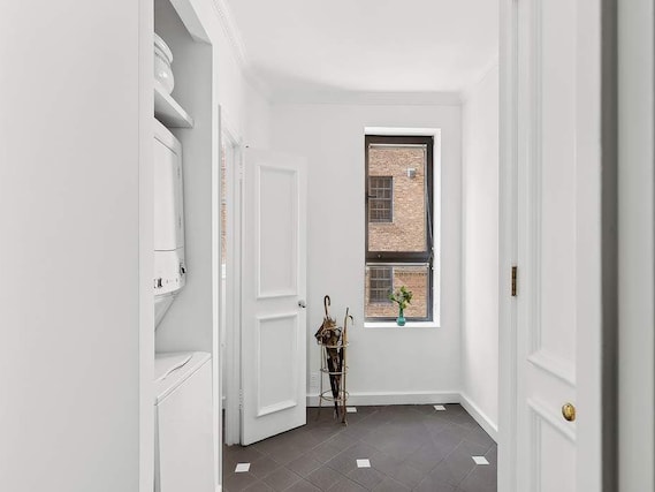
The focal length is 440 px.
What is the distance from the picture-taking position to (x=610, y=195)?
16.7 inches

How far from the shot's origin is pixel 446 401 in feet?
12.4

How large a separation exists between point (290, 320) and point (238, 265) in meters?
0.59

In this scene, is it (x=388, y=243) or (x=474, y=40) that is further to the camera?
(x=388, y=243)

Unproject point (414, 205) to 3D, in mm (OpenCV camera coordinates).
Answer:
(812, -374, 4045)

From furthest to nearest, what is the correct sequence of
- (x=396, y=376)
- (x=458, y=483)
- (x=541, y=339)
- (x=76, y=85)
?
(x=396, y=376) → (x=458, y=483) → (x=541, y=339) → (x=76, y=85)

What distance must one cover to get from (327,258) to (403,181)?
104 centimetres

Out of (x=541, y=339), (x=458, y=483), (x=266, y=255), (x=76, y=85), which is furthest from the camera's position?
(x=266, y=255)

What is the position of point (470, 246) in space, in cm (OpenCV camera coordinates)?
(118, 0, 359)

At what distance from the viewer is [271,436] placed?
122 inches

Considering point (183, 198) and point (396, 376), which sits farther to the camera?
point (396, 376)

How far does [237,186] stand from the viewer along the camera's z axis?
300 cm

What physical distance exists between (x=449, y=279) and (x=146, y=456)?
122 inches

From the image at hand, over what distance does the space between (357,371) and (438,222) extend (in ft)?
4.86

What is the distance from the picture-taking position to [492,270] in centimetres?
311

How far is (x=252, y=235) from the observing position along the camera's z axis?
3.04 m

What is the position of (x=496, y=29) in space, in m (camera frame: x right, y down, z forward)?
(1.02, -1.30, 2.62)

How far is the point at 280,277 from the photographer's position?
320 centimetres

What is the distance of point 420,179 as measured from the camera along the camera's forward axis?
4.05 meters

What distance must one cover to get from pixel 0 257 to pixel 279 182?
265 cm

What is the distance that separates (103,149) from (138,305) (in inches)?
15.3

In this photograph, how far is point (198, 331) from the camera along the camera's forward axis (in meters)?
2.01

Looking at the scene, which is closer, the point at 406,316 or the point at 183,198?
the point at 183,198
